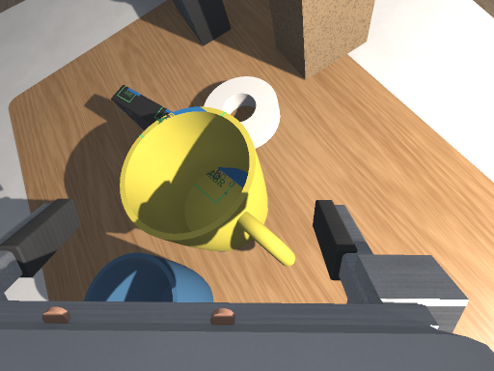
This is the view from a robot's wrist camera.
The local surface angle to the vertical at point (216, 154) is 5°.
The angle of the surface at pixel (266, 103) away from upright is 90°.
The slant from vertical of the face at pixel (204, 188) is 90°.
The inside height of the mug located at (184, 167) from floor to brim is 7.9 centimetres.
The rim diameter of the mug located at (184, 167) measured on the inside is 8.1 centimetres.
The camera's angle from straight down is 25°.
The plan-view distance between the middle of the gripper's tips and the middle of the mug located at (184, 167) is 4.9 centimetres.
